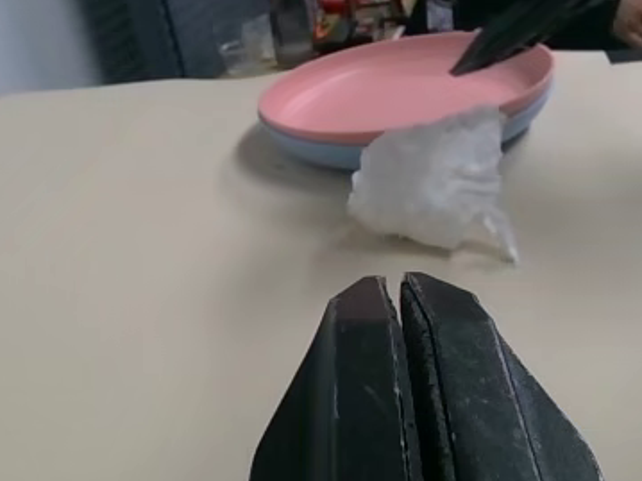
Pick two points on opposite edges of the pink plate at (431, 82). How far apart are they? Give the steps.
True size ≈ 19.8 cm
Endpoints: (260, 115), (551, 59)
Apparent size = sqrt((551 - 260)^2 + (115 - 59)^2) = 296 px
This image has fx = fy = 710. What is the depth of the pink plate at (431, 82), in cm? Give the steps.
Distance = focal length * true size / apparent size = 710 * 19.8 / 296 = 47.5 cm
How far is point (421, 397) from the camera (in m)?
0.070
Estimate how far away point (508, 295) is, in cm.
30.2
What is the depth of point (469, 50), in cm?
34.6
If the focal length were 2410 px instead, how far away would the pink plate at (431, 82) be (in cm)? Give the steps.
Distance = focal length * true size / apparent size = 2410 * 19.8 / 296 = 161.2 cm
